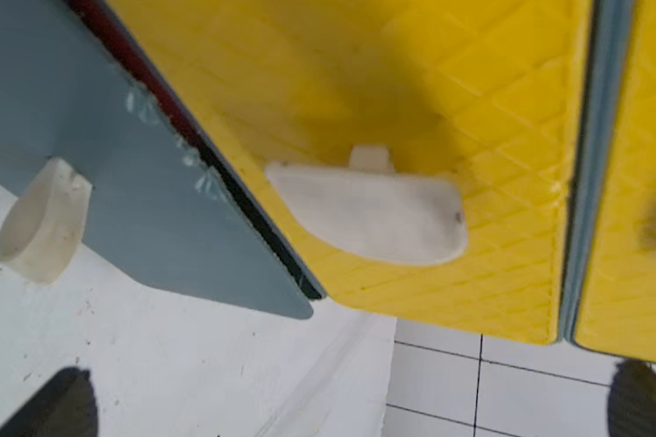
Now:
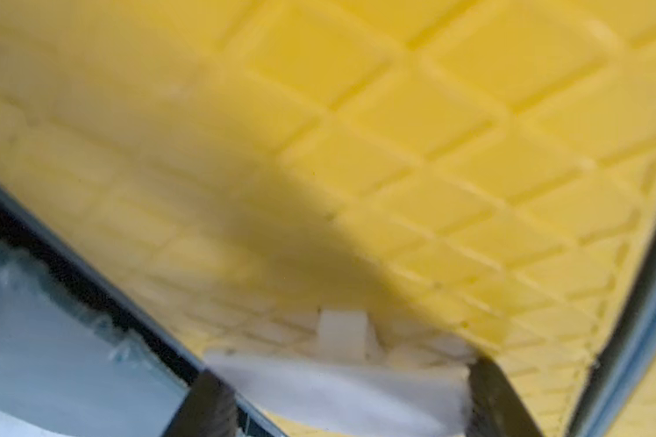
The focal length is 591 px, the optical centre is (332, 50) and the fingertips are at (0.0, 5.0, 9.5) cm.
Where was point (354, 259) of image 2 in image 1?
[375, 91]
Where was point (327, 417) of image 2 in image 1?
[355, 233]
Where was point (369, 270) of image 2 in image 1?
[386, 103]
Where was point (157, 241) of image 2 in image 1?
[233, 79]
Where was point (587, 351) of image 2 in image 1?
[559, 182]
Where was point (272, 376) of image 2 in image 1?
[314, 185]
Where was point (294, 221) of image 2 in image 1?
[331, 56]
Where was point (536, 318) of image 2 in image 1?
[515, 147]
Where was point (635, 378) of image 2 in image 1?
[596, 200]
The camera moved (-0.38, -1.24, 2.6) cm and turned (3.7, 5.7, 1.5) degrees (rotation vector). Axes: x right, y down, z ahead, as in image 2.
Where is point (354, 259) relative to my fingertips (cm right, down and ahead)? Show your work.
Match in image 1: (375, 91)
Lens distortion: small
Without the rotation = (375, 91) rotated by (-3.7, -5.7, -1.5) degrees = (318, 129)
Parallax in y = 129 - 259 = -130 px
Pixels from centre = 129 - 50 = 79 px
Depth = (focal length · move down - pixels from centre · move ahead) / parallax = (591 · (-1.24) - 79 · 2.6) / (-130) = (-732.84 - 205.4) / (-130) = -938.24 / (-130) = 7.2 cm
Right of the camera ≈ 0.3 cm
Down from the camera ≈ 2.4 cm
Offset = (right, down, depth) - fingertips = (0.3, 2.4, 7.2) - (0.0, 5.0, 9.5) = (0.3, -2.6, -2.3) cm
Between the fingers? no
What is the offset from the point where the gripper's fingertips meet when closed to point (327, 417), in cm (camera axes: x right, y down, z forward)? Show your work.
Match in image 1: (355, 233)
Lens distortion: small
Without the rotation = (355, 233) rotated by (-3.7, -5.7, -1.5) degrees = (301, 276)
Parallax in y = 276 - 417 = -141 px
Pixels from centre = 276 - 50 = 226 px
Depth = (focal length · move down - pixels from centre · move ahead) / parallax = (591 · (-1.24) - 226 · 2.6) / (-141) = (-732.84 - 587.6) / (-141) = -1320.44 / (-141) = 9.4 cm
Right of the camera ≈ -0.1 cm
Down from the camera ≈ 5.4 cm
Offset = (right, down, depth) - fingertips = (-0.1, 5.4, 9.4) - (0.0, 5.0, 9.5) = (-0.1, 0.4, -0.1) cm
Between the fingers? yes
